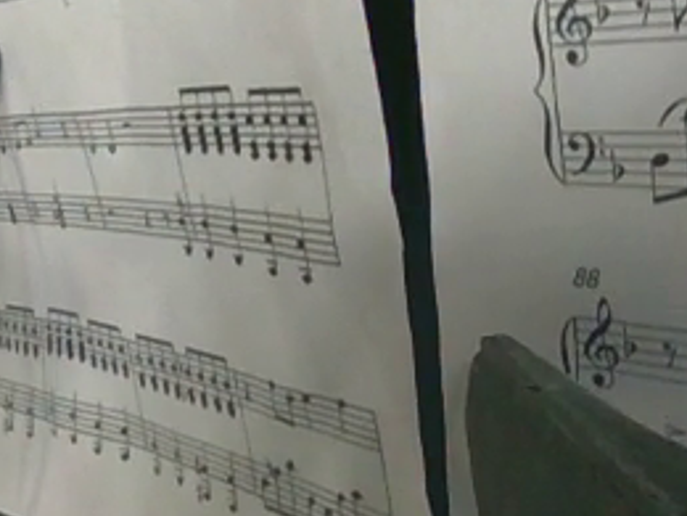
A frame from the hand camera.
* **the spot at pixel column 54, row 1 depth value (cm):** 22.4
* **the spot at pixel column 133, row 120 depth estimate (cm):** 21.9
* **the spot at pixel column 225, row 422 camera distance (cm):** 22.6
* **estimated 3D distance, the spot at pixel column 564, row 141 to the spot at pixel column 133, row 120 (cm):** 10.0
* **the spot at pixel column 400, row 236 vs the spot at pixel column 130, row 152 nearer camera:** spot at pixel column 400, row 236
